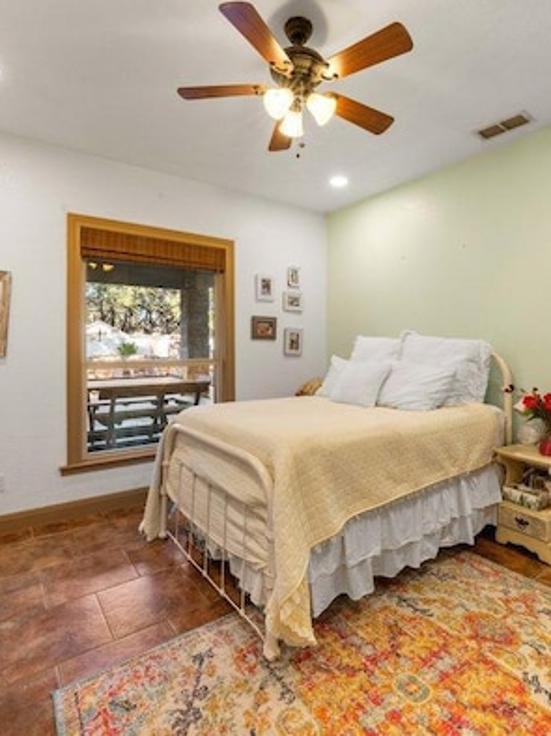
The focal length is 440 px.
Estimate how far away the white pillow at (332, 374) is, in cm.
339.8
